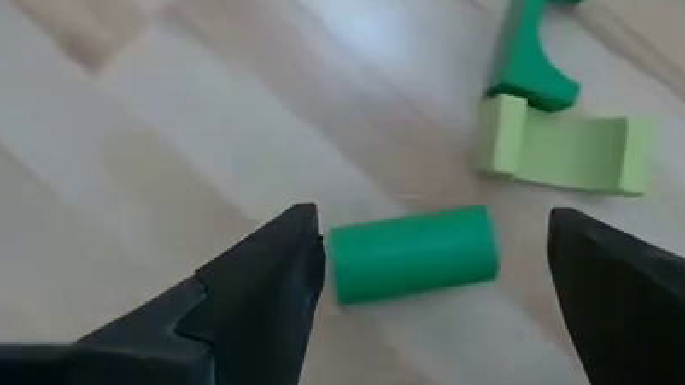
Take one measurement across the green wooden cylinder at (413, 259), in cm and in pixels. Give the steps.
Real span ~ 2.8 cm
Opposite edges: (406, 215), (419, 291)
Span in pixels = sqrt((419 - 406)**2 + (291 - 215)**2) = 77 px
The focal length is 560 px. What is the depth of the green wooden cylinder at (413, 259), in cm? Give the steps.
Distance = focal length * real span / span in pixels = 560 * 2.8 / 77 = 20.4 cm
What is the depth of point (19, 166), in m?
0.221
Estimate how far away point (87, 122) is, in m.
0.225
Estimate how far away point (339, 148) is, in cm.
23.1
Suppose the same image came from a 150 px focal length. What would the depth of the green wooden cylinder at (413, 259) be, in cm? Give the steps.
Distance = focal length * real span / span in pixels = 150 * 2.8 / 77 = 5.5 cm
